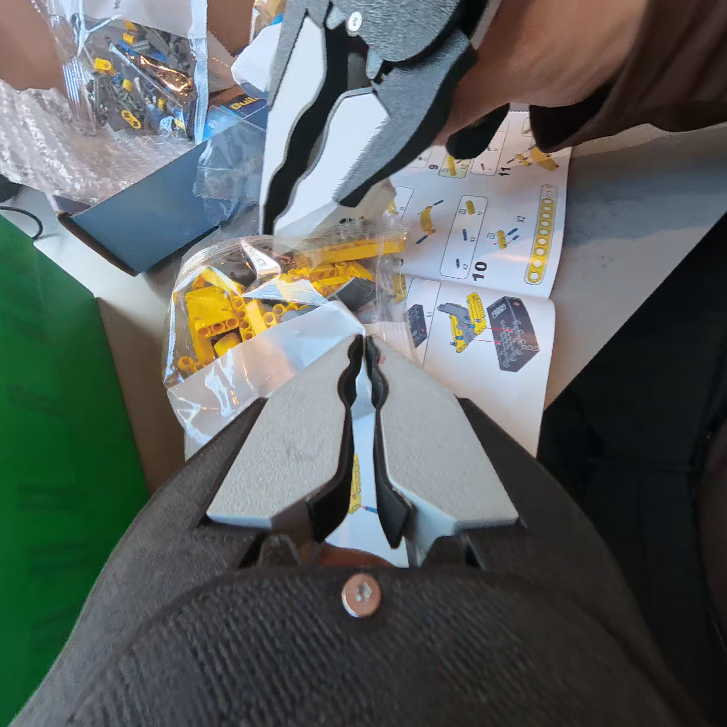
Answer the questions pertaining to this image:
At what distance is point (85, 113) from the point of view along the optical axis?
295 mm

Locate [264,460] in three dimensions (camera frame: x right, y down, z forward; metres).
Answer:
(-0.023, 0.023, 0.076)

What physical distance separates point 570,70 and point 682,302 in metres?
0.248

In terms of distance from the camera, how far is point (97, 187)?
0.700 feet

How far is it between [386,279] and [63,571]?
0.618ft

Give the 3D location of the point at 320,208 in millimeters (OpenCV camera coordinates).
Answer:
(-21, -76, 160)

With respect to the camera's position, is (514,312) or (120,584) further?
(514,312)

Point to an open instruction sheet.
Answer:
(493, 317)

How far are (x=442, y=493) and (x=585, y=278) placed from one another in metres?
0.201

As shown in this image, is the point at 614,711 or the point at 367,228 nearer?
the point at 614,711

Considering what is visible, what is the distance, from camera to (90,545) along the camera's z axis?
5.13 inches

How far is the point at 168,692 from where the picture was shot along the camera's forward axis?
0.040 meters

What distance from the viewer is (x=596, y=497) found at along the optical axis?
0.872 ft

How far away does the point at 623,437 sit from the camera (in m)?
0.272

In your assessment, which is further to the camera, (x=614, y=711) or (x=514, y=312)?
(x=514, y=312)

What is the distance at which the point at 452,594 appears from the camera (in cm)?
4.9

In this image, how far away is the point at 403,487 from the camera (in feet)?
0.229

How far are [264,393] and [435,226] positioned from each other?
0.158 m
